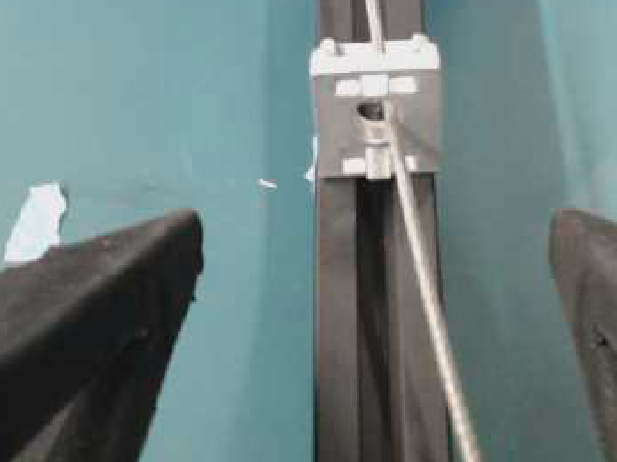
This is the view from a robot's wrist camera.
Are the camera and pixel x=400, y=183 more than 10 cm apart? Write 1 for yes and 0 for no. 1
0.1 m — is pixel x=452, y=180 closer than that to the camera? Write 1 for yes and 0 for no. 0
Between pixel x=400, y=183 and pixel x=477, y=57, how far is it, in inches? Approximately 3.0 in.
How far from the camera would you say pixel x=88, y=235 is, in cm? Approximately 23.2 cm.
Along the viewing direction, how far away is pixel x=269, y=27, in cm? Approximately 25.9 cm.
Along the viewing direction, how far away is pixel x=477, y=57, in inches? Approximately 9.8 in.
